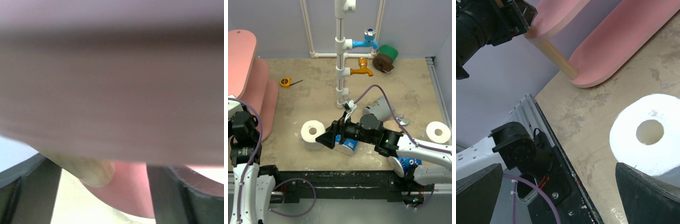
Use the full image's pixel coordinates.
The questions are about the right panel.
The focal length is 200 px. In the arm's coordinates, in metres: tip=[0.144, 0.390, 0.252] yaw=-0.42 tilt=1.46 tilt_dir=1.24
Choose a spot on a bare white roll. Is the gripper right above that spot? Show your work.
Bare white roll: at (660, 140)
Where the gripper would land: (662, 220)
Gap right in the picture ≈ 0.051 m
Gap up in the picture ≈ 0.067 m
Picture right, in the arm's axes = (cos(yaw), sin(yaw)) = (cos(-0.42), sin(-0.42)) = (0.913, -0.408)
Picture up, in the arm's axes = (-sin(yaw), cos(yaw)) = (0.408, 0.913)
Move = gap right × picture right + gap up × picture up = 0.051 × (0.913, -0.408) + 0.067 × (0.408, 0.913) = (0.074, 0.040) m
New position = tip + move = (0.144, 0.390) + (0.074, 0.040) = (0.218, 0.430) m
Length of the move = √(0.074² + 0.040²) = 0.084 m
Lined up (within 0.02 m)? 0.084 ≥ 0.02, so no
